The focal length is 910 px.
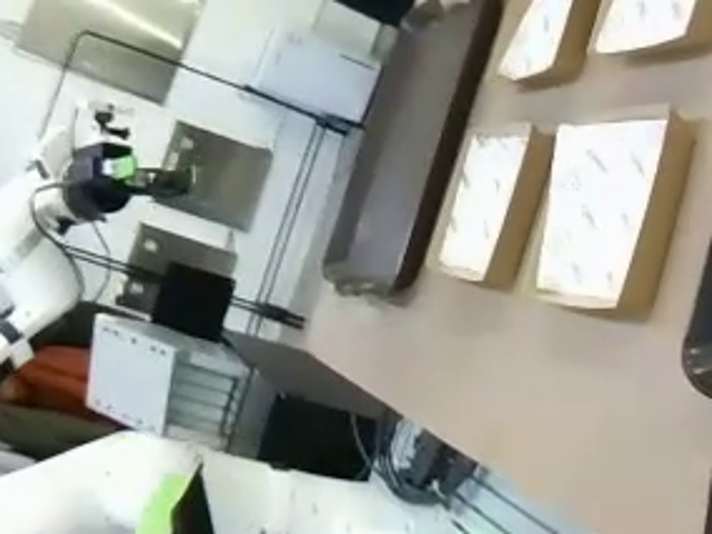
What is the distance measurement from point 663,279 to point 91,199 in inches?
29.81

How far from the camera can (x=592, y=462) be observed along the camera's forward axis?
1.930 feet

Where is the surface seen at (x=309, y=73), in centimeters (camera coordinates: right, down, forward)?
(-22.5, -90.2, 420.5)

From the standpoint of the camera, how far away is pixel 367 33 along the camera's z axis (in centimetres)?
433.7

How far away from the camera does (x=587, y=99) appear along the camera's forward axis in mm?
739

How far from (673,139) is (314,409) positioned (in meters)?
1.36

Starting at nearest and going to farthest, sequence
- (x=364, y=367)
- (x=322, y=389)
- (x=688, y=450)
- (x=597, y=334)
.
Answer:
(x=688, y=450) < (x=597, y=334) < (x=364, y=367) < (x=322, y=389)

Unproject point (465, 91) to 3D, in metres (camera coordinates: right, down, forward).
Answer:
(0.116, -0.188, 0.958)

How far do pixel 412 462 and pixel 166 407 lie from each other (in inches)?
43.38

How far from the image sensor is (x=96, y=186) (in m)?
1.09

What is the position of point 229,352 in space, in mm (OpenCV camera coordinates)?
(-326, 219, 2315)

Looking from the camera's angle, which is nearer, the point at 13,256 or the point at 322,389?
the point at 13,256

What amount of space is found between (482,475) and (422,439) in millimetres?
123

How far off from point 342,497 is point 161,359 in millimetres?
1068

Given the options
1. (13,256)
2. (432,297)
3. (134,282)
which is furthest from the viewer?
(134,282)

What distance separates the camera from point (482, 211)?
0.82 m

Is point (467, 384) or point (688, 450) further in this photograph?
point (467, 384)

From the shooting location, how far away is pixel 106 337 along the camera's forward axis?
2.15 m

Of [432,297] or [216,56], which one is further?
[216,56]

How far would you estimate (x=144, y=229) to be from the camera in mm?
4196

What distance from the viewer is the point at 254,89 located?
4.27 metres

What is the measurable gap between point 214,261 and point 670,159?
3.81 metres

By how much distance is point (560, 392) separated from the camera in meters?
0.65
